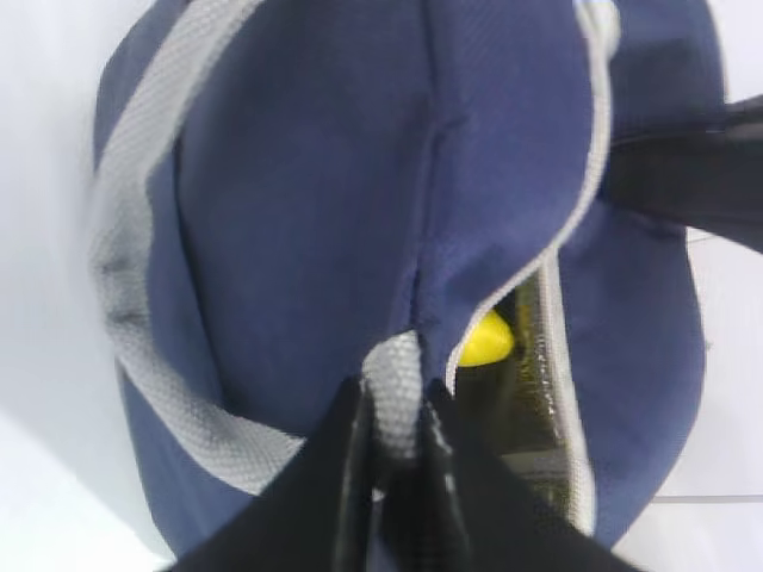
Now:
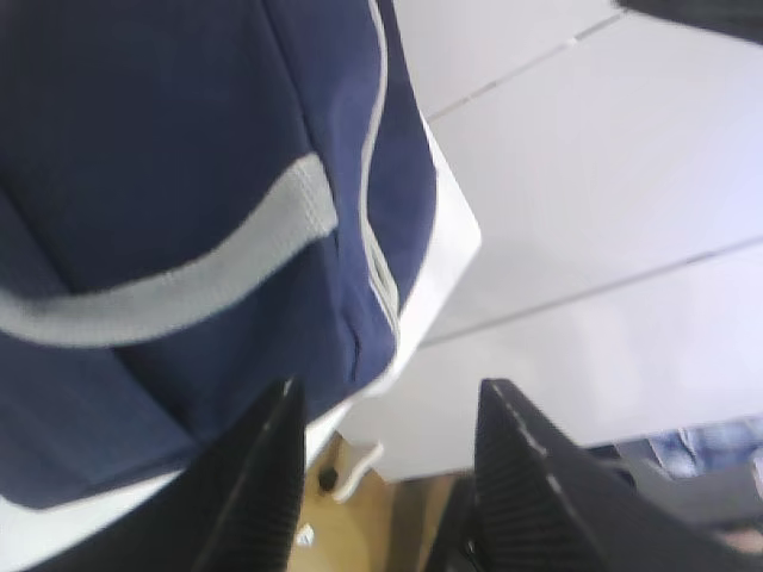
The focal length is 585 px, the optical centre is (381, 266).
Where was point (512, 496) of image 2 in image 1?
on the gripper
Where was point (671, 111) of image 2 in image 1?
out of view
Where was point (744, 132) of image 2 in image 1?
out of view
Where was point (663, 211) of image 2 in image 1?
out of view
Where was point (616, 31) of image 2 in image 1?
out of view
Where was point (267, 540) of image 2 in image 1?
on the gripper
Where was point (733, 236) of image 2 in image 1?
out of view
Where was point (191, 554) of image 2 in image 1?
on the gripper
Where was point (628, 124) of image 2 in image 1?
out of view
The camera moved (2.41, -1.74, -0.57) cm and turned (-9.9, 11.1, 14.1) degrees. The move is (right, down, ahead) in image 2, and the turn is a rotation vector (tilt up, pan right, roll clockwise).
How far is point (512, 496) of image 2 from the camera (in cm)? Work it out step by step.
In image 1: it moves with the camera, so can't triangulate
Estimated depth ≈ 9.4 cm
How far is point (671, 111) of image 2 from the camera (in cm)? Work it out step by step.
In image 1: out of view, so can't triangulate
Estimated depth ≈ 59.3 cm
